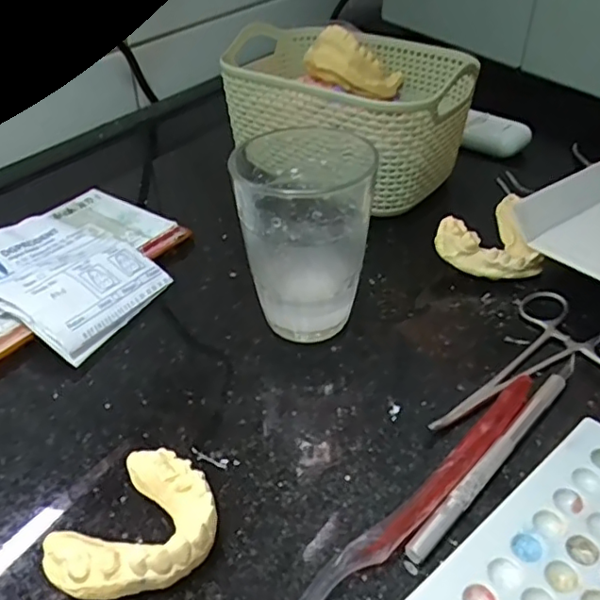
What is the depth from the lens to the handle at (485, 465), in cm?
25.0
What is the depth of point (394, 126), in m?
0.38
